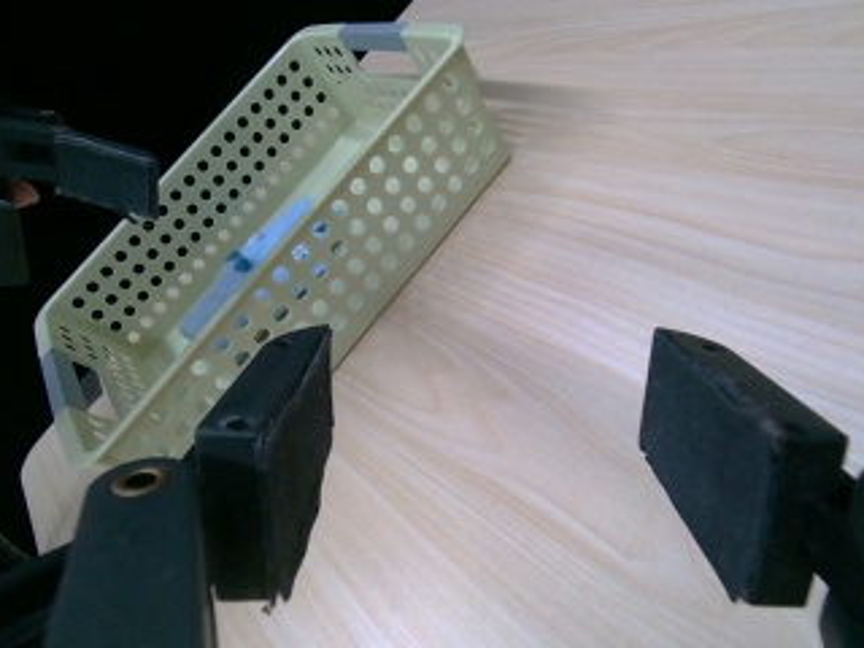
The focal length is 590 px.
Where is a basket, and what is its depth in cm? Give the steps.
Location: (406, 141)
Opposite edges: (71, 463), (460, 43)
Size in the image = √((460 - 71)² + (463 - 43)²) = 572 px
Actual size ≈ 28.2 cm
Distance = focal length × actual size / size in the image = 590 × 28.2 / 572 = 29.1 cm
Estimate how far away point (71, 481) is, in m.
0.438
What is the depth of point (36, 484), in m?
0.462
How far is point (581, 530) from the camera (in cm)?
21.9
